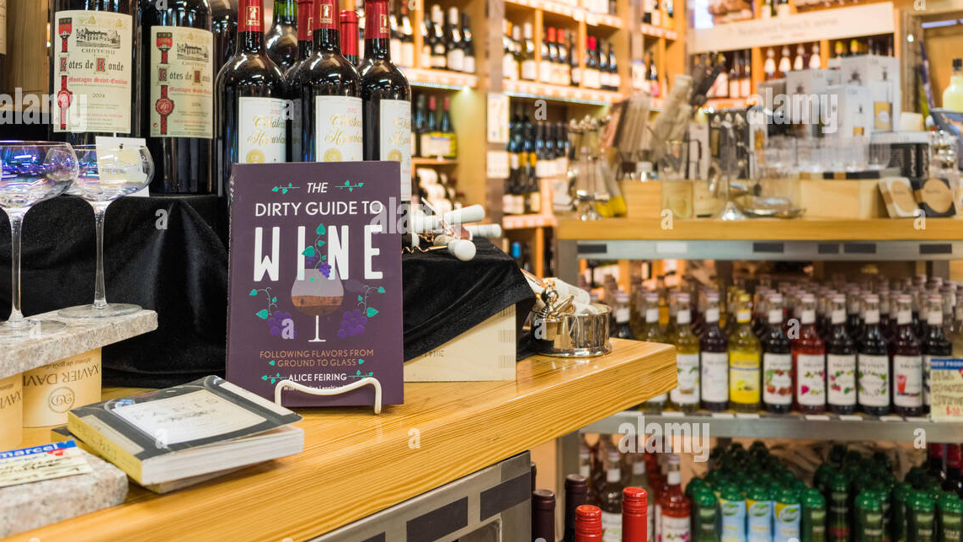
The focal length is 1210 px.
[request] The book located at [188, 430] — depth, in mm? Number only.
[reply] 940
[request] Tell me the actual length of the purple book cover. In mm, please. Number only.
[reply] 220
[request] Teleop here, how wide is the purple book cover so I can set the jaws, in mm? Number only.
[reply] 154
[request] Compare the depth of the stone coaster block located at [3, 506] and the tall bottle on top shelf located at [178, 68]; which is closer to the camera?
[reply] stone coaster block
